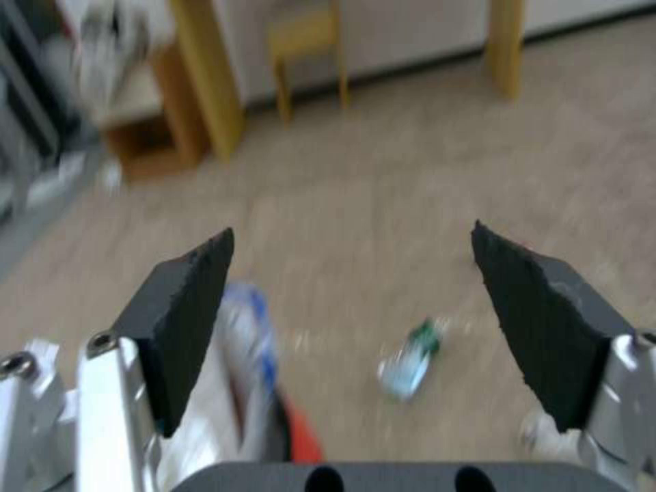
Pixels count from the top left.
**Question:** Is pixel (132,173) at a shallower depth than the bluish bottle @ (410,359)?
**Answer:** No.

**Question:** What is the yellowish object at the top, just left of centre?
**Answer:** Looks like a chair

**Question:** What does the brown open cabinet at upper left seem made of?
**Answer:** Wood

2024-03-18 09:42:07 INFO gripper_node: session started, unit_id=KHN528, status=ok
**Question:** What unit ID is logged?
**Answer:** KHN528

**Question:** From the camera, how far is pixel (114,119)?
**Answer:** The camera's distance to pixel (114,119) comes out to 5.3 feet.

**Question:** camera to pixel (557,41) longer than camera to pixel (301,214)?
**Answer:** Yes.

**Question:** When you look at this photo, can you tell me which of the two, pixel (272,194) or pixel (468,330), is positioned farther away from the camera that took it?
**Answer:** Looking at pixel (272,194) and pixel (468,330), the one further back is pixel (272,194).

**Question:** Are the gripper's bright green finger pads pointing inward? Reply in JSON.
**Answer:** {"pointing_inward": true, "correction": "the finger pads are black, not bright green"}

